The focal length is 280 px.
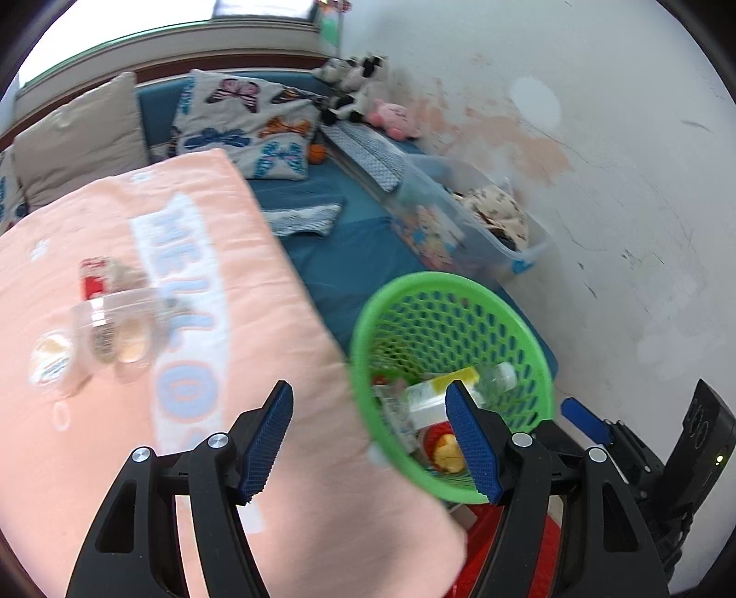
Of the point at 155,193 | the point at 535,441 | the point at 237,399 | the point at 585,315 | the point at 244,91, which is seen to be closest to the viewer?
the point at 535,441

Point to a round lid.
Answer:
(51,359)

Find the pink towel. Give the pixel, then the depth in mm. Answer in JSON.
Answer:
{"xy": [138, 230], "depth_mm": 259}

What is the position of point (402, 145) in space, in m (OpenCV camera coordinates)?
(0.137, -0.644, 0.945)

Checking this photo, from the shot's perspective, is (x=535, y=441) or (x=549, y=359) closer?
(x=535, y=441)

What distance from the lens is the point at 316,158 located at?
1.028 metres

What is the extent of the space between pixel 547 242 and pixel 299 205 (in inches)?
30.18

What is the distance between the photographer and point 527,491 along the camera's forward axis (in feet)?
0.172

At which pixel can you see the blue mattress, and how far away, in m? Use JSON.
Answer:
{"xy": [350, 239], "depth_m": 0.808}

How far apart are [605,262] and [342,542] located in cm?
88.6

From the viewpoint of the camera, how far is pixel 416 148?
962mm

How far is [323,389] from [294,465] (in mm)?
68

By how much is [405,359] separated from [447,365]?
0.250 ft

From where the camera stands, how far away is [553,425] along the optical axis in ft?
0.496

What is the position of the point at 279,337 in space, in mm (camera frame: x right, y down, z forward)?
(-77, 22, 242)

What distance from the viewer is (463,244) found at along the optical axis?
0.677m

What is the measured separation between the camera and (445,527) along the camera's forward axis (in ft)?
0.599

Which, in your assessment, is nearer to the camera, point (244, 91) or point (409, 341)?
point (409, 341)

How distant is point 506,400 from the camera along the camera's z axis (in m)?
0.366

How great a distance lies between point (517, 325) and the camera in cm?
35.3
